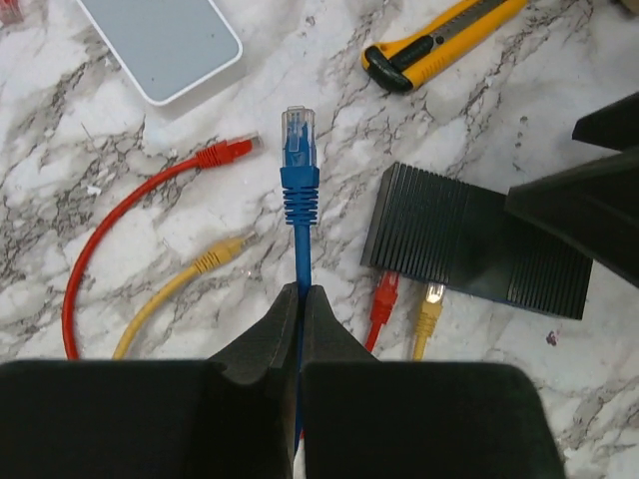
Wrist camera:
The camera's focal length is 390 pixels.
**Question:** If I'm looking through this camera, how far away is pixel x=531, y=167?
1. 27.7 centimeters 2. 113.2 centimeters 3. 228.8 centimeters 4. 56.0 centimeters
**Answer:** 1

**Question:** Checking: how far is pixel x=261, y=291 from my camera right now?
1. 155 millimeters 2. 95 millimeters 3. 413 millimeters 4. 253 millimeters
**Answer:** 4

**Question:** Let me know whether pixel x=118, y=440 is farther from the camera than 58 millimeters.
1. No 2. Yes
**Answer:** 1

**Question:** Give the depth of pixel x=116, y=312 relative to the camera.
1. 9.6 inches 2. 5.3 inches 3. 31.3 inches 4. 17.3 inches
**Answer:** 1

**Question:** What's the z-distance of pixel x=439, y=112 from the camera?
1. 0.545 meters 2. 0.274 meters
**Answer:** 2

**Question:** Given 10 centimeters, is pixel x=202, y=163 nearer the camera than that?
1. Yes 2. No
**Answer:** 2

